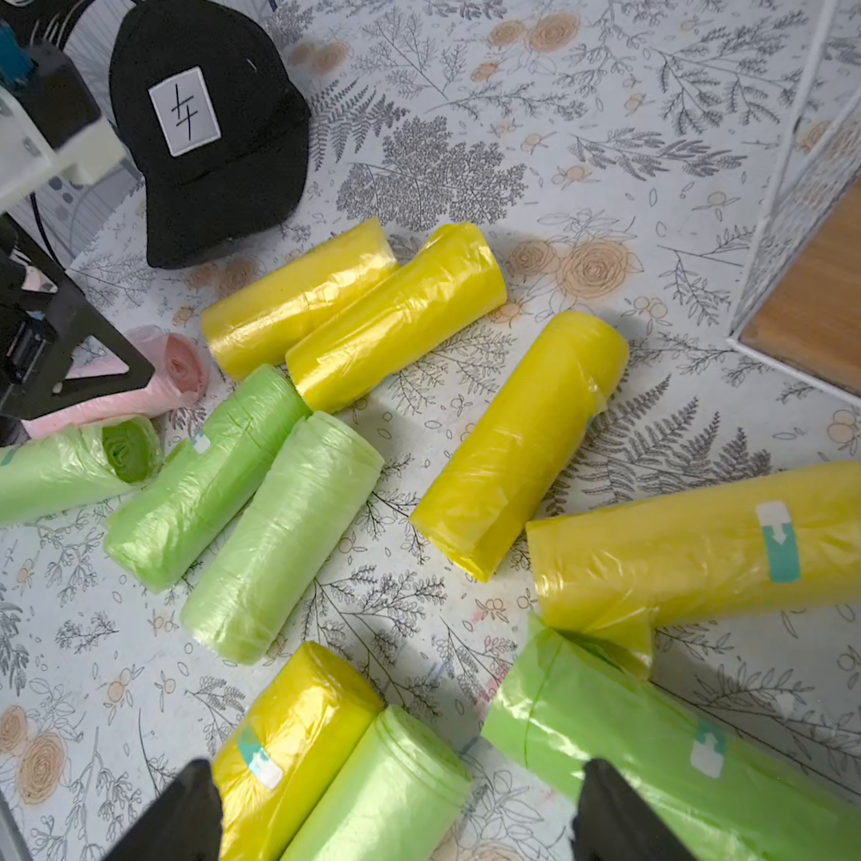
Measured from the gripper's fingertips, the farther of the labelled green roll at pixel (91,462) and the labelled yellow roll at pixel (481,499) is the labelled green roll.
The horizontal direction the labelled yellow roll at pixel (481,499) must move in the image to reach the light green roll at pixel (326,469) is left.
